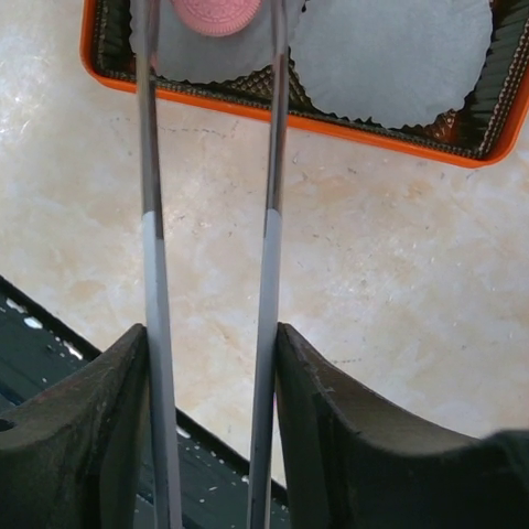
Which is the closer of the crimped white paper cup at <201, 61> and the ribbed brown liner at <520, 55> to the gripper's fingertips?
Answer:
the crimped white paper cup
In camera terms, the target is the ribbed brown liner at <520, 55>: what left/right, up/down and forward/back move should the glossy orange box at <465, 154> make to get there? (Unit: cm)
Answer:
1.9 cm to the right, 4.1 cm up, 1.3 cm back
